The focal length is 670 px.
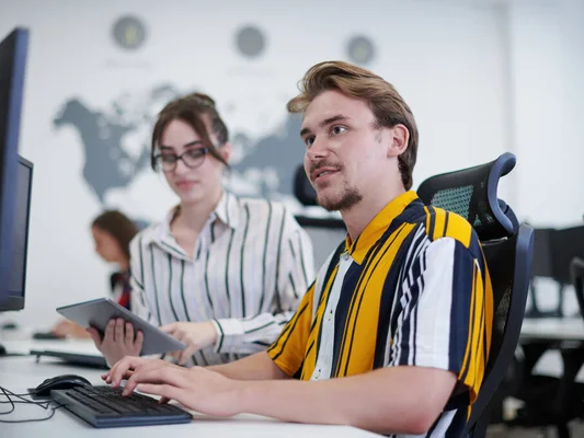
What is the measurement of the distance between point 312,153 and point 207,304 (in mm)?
840

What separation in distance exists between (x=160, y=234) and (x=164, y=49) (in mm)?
2952

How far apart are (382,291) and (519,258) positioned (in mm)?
252

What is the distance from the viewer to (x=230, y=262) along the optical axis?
196 centimetres

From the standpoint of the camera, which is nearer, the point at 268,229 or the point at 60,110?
the point at 268,229

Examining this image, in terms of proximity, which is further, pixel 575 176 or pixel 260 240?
pixel 575 176

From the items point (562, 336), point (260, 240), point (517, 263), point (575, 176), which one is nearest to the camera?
point (517, 263)

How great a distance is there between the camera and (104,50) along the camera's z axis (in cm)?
451

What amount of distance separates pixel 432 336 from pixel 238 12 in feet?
13.9

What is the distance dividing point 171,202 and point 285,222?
2675 millimetres

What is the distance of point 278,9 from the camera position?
193 inches

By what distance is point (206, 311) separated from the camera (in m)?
1.97

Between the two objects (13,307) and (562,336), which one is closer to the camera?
(13,307)

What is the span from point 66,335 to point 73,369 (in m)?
1.23

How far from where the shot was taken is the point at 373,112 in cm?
126

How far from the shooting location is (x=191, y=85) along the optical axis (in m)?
4.66

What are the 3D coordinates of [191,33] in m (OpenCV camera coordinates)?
(-0.71, -1.31, 4.70)

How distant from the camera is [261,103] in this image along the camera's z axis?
479 centimetres

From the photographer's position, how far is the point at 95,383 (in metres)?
1.42

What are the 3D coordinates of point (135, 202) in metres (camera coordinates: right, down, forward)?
(-1.06, -0.11, 4.49)

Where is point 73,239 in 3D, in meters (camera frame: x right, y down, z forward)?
(-1.43, 0.13, 4.37)

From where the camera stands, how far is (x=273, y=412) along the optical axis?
928mm

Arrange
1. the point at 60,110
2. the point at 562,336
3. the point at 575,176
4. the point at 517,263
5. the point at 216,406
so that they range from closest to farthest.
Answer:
the point at 216,406
the point at 517,263
the point at 562,336
the point at 60,110
the point at 575,176
